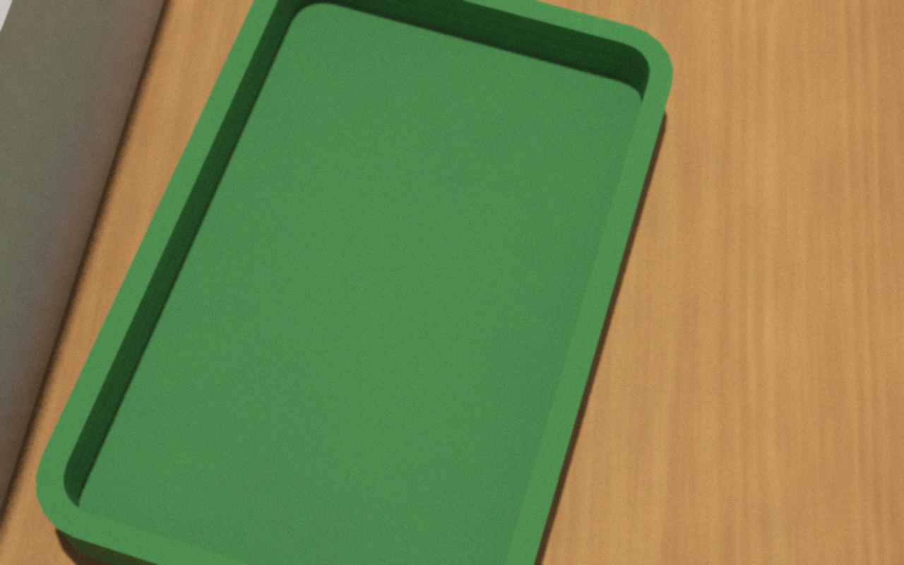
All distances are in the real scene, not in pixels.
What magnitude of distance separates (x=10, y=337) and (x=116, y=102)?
6.9 centimetres

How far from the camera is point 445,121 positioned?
32.2 centimetres

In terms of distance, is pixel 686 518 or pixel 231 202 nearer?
pixel 686 518

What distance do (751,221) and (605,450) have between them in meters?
0.07

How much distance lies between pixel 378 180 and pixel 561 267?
4.7cm

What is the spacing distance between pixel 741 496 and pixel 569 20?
0.12 meters

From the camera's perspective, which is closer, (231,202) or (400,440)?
(400,440)

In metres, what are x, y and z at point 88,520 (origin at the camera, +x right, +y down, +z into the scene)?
(-0.071, 0.047, 0.265)

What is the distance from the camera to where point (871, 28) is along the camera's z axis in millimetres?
340

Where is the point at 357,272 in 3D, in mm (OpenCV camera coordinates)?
(-21, -2, 305)

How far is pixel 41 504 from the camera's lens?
26.6cm

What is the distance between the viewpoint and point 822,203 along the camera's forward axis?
1.045 ft

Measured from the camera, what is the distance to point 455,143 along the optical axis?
1.049ft

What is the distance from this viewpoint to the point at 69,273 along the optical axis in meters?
0.30

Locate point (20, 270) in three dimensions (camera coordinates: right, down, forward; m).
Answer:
(-0.087, -0.002, 0.272)

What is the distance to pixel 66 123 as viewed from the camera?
28.5 cm

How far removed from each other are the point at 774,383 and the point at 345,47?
0.13 meters

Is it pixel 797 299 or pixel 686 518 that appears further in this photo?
pixel 797 299

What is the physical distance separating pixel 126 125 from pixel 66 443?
87 mm

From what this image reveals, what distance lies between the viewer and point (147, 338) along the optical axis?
29.7 cm

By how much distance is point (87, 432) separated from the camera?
0.907 feet
